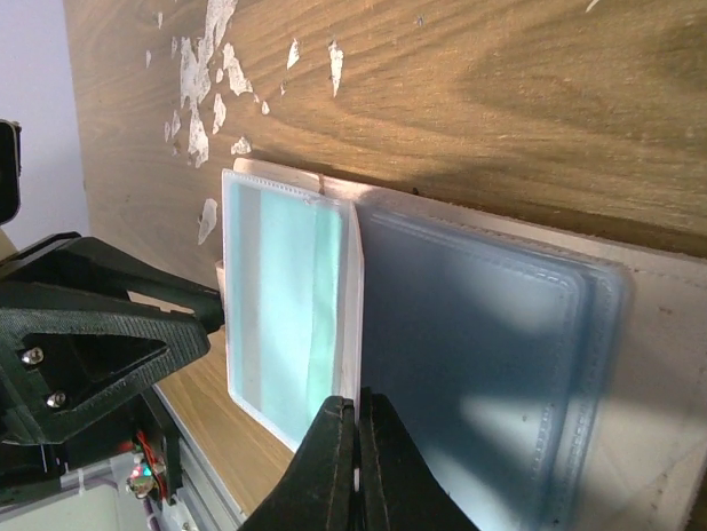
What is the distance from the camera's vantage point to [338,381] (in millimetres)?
124

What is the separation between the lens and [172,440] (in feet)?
1.08

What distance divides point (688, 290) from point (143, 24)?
310mm

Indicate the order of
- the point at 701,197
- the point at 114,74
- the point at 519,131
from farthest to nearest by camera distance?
the point at 114,74 → the point at 519,131 → the point at 701,197

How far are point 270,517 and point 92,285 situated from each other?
0.18m

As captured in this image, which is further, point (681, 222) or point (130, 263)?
point (130, 263)

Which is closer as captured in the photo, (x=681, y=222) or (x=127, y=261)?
(x=681, y=222)

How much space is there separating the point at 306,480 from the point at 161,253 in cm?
27.2

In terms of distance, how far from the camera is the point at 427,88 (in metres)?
0.10

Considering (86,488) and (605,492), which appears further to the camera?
(86,488)

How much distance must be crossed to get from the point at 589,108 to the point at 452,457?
0.07 m

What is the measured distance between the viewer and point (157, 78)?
0.26 m

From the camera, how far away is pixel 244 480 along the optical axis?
230 millimetres

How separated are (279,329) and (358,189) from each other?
0.187 feet

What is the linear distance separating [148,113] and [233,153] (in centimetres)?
13.7

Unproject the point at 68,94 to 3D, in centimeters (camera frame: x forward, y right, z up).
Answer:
(57.0, -36.6, 21.9)

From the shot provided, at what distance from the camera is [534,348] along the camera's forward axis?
80 millimetres

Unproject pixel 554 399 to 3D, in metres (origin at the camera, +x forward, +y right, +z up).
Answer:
(0.079, 0.036, -0.024)

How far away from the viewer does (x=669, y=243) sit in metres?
0.07

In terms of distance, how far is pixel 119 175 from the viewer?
0.38 meters

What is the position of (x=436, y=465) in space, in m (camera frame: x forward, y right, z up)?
(0.103, 0.019, -0.046)

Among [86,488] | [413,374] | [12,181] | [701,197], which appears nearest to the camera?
[701,197]

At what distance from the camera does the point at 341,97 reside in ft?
0.41
